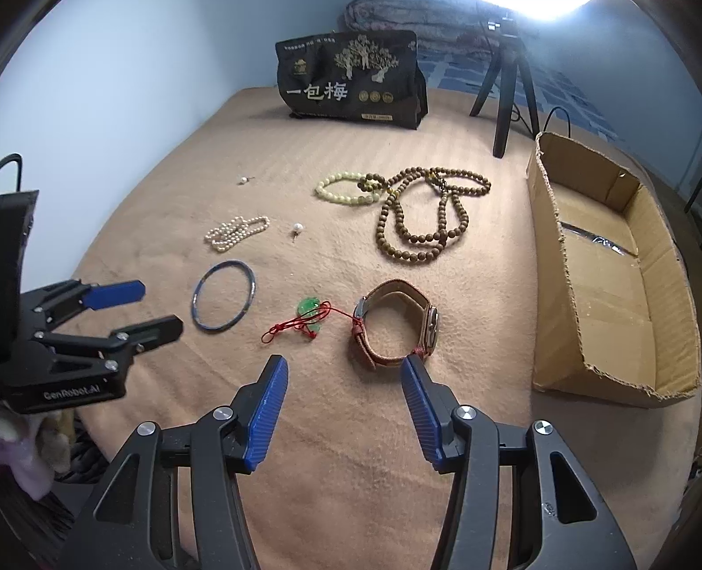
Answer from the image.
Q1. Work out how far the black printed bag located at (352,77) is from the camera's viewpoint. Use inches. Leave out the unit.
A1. 12.0

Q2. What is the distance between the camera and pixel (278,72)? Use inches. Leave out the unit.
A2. 13.2

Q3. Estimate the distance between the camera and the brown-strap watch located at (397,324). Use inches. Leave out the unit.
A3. 7.3

